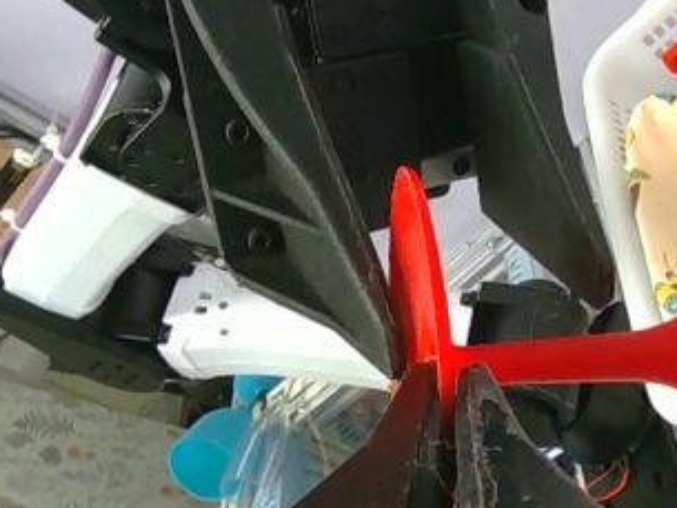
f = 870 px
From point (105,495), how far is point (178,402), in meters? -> 0.40 m
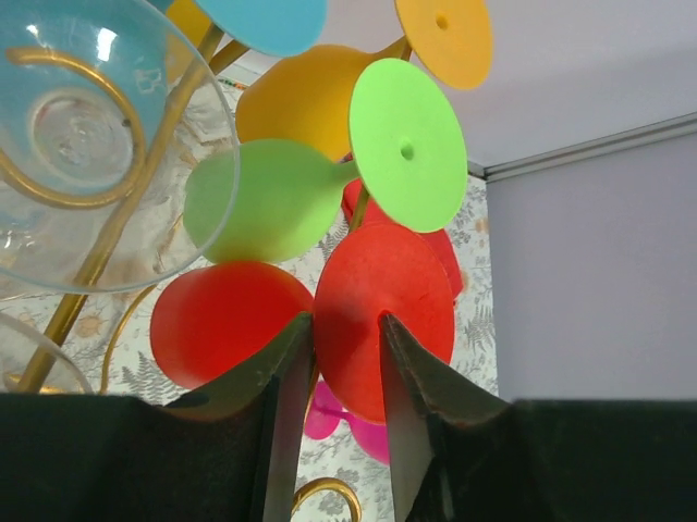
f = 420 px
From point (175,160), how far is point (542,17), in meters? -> 0.50 m
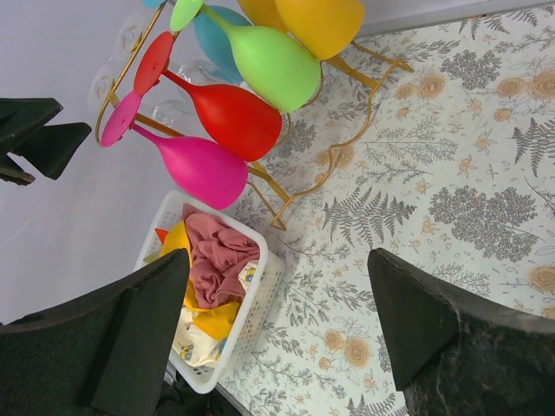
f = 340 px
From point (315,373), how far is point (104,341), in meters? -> 0.50 m
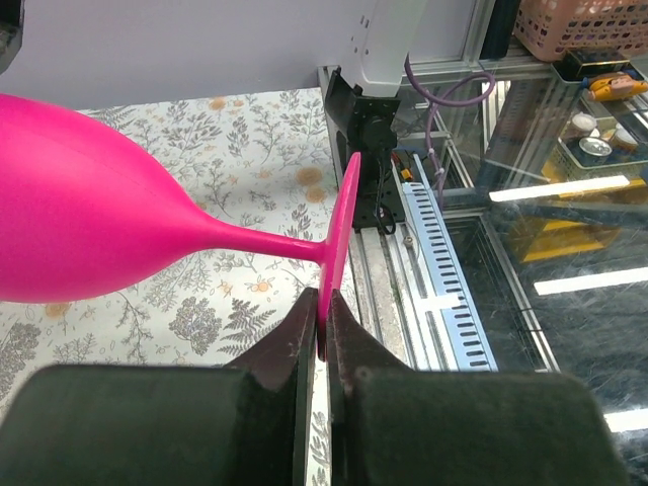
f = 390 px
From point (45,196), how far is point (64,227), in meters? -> 0.01 m
